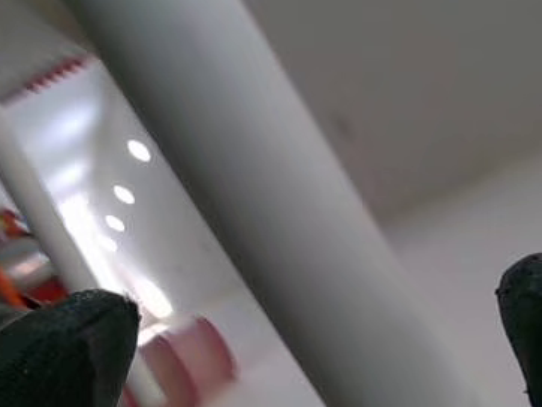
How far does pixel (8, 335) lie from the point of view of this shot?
~7.6 centimetres

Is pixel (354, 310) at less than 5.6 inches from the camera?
yes

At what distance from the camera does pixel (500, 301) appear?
~9.7 centimetres

